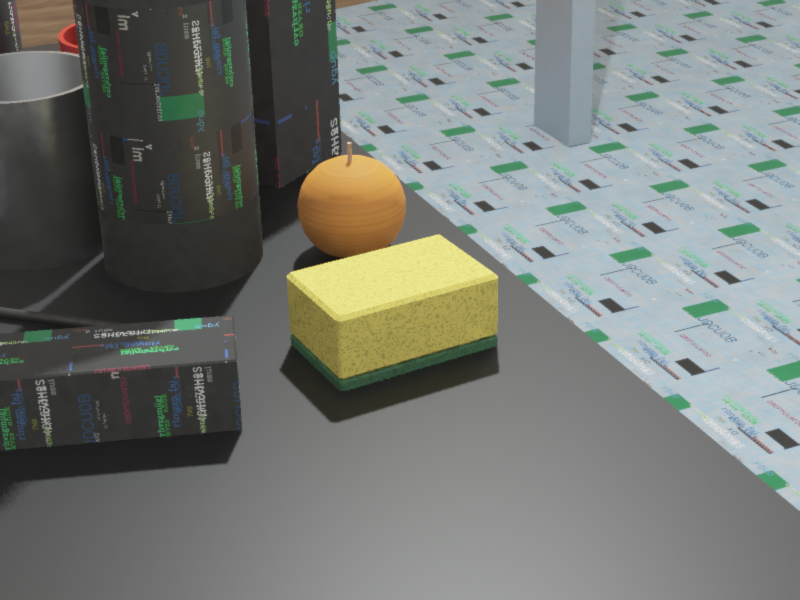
The camera sees the sponge seen at (392, 311) at a depth of 0.72 m.
In camera coordinates, point (354, 333) has a depth of 0.72 m.
Point (778, 190) has a depth from the camera of 3.05 m.
In this image, the depth of point (243, 272) is roughly 0.84 m.
The estimated distance from point (778, 190) to point (598, 316) is 0.66 m.
Point (59, 4) appears at a camera distance of 3.76 m.
In this photo, of point (420, 179) and point (598, 316), the more distant one is point (420, 179).
In camera coordinates, point (662, 119) has a depth of 3.41 m.
